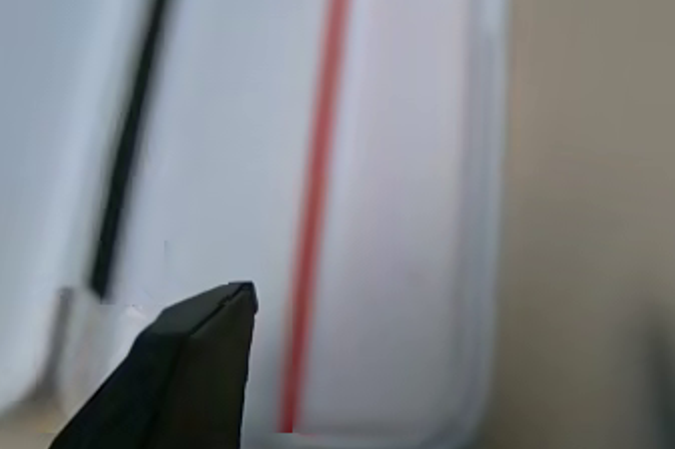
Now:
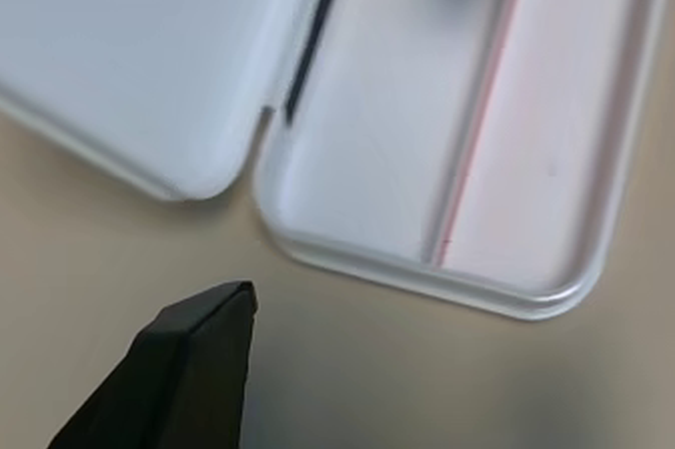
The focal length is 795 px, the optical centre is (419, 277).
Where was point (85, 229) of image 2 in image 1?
hidden
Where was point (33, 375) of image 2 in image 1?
out of view
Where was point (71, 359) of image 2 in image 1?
out of view
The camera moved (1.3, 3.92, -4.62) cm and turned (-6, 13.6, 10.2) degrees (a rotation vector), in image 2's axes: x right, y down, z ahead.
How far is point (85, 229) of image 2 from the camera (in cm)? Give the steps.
Same point in image 1: hidden, so can't triangulate
Depth by eye ~ 19.9 cm
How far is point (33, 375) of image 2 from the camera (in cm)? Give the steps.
Same point in image 1: out of view, so can't triangulate
Depth by eye ~ 19.0 cm
